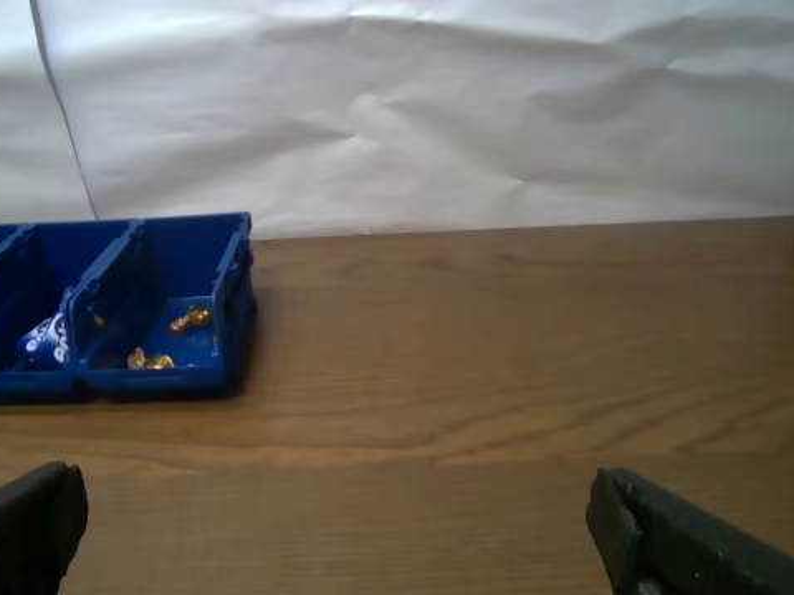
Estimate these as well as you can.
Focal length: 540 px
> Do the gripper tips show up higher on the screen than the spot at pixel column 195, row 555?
Yes.
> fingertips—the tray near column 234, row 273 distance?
Estimated at 30.9 cm.
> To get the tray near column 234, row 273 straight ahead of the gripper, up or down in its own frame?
You'd move down.
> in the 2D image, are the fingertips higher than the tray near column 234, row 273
No.
